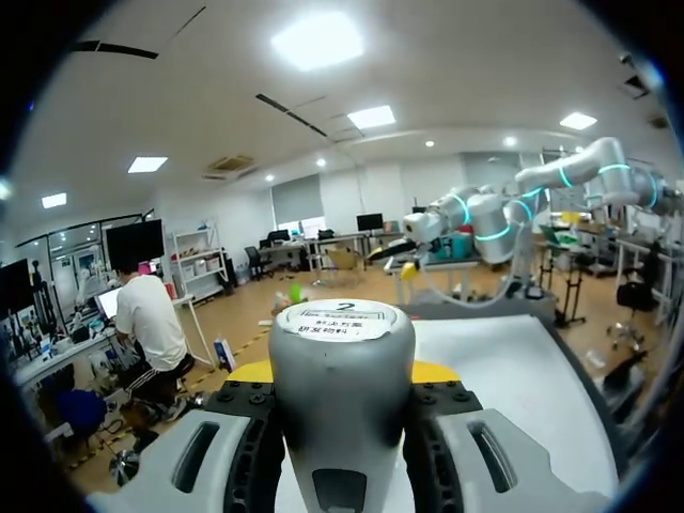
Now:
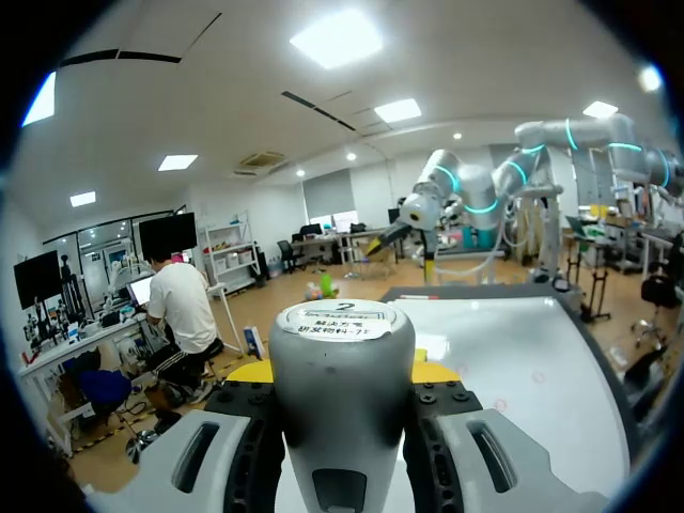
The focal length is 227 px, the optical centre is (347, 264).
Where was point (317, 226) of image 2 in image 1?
[285, 231]
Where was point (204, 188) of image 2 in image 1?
[173, 192]
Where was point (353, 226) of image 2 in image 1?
[321, 232]
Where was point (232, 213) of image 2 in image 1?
[200, 218]
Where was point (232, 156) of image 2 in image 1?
[202, 159]
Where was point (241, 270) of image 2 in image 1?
[208, 278]
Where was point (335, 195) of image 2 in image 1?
[303, 200]
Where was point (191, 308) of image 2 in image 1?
[160, 323]
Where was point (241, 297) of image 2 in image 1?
[209, 306]
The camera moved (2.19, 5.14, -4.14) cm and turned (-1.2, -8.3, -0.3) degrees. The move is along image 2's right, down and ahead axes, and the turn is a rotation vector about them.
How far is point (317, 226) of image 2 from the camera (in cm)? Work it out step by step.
In image 1: (285, 231)
Lens distortion: small
Without the rotation = (285, 231) rotated by (1.2, 8.3, 0.3) degrees = (319, 227)
Shift in x = 319 - 317 = 2 px, too small to triangulate
Estimated depth ≈ 578.3 cm
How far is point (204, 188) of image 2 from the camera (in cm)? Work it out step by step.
In image 1: (173, 192)
Lens distortion: too large to triangulate
Estimated depth ≈ 397.0 cm
